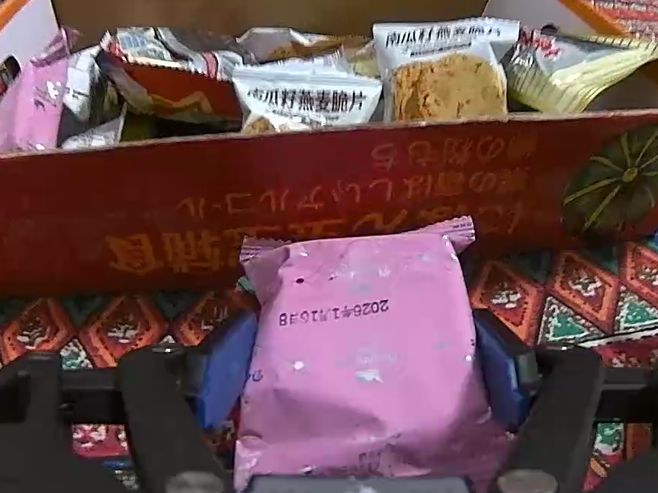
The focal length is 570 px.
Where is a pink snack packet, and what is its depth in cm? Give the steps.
Location: (364, 376)
Edges: (252, 354), (475, 354)
Size in the image = 475 − 252 = 223 px
Physical size ≈ 5.4 cm
Depth = focal length × physical size ÷ size in the image = 570 × 5.4 ÷ 223 = 13.8 cm
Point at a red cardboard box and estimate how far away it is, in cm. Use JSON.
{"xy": [149, 213], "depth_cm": 17.8}
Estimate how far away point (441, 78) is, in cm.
21.7
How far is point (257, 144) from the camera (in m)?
0.169
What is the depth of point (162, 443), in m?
0.069
